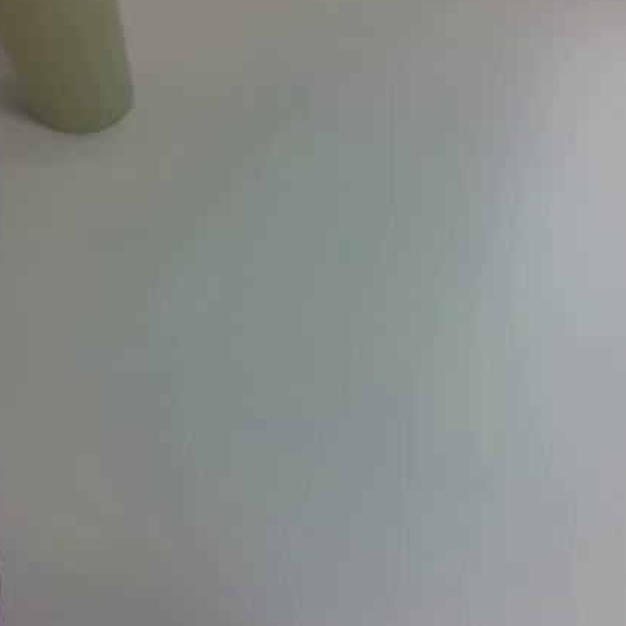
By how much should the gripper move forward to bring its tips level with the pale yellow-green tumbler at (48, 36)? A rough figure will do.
14 inches
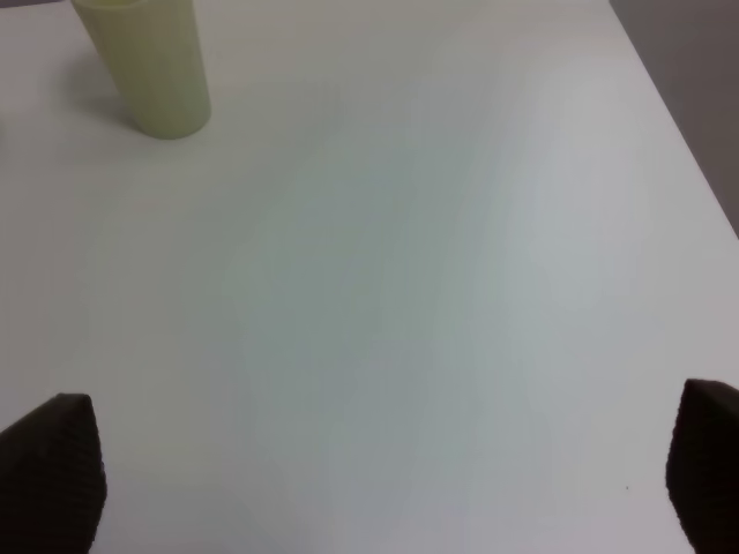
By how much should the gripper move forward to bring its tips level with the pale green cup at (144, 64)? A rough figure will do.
14 inches
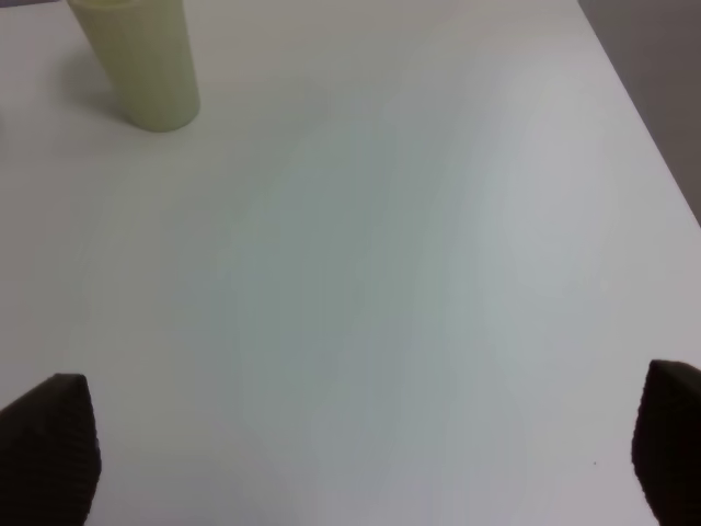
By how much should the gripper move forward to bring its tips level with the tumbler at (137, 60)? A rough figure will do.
14 inches
